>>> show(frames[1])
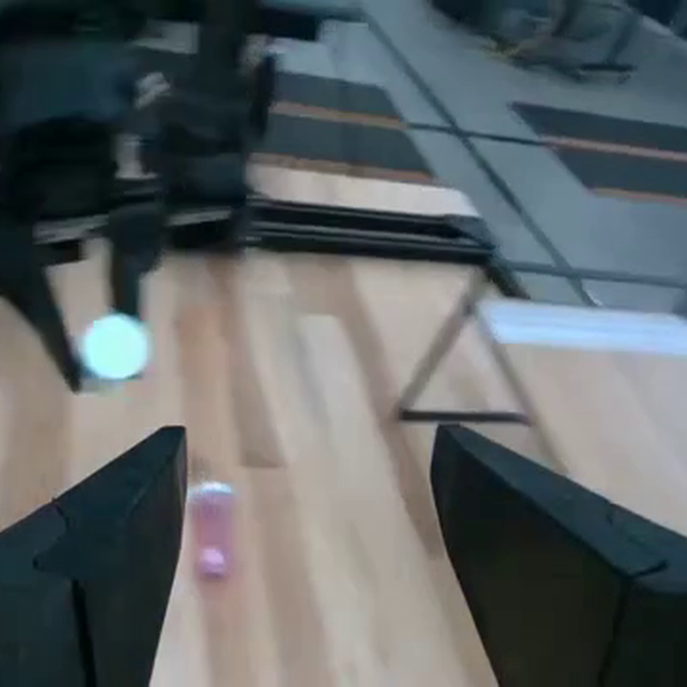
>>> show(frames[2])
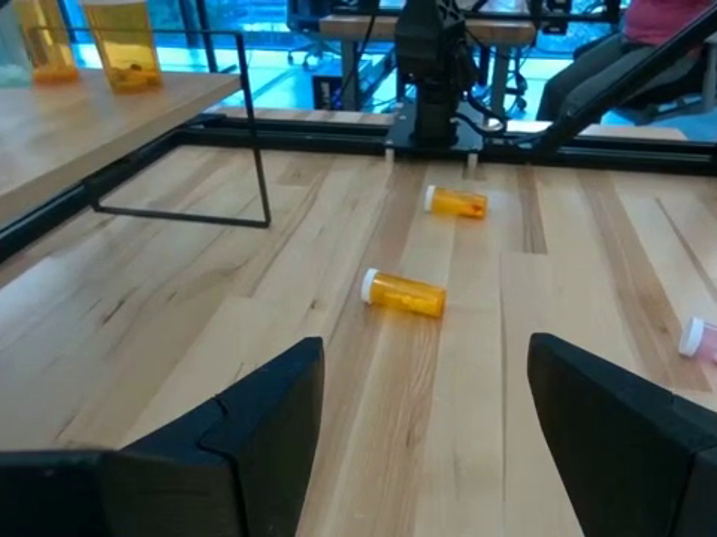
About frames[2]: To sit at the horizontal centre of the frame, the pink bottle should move left.
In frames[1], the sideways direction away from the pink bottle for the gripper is right.
